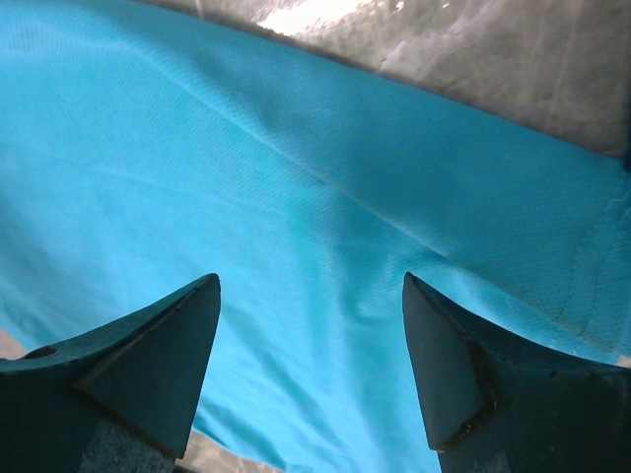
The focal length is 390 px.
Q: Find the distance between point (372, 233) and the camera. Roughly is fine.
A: It's roughly 166 millimetres from the lens.
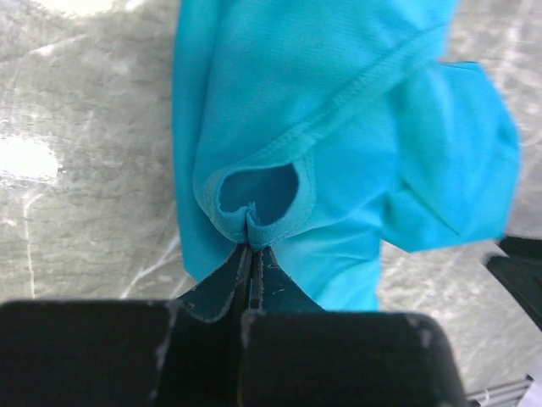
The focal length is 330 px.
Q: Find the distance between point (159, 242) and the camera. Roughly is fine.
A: It's roughly 207 millimetres from the lens.
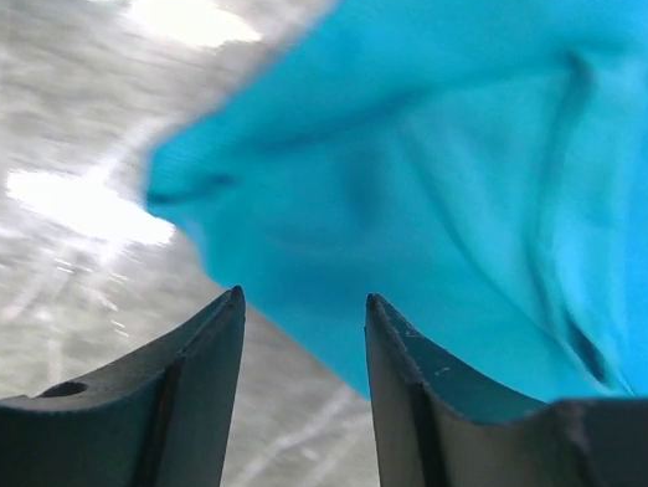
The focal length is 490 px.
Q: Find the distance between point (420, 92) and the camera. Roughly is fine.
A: It's roughly 192 millimetres from the lens.
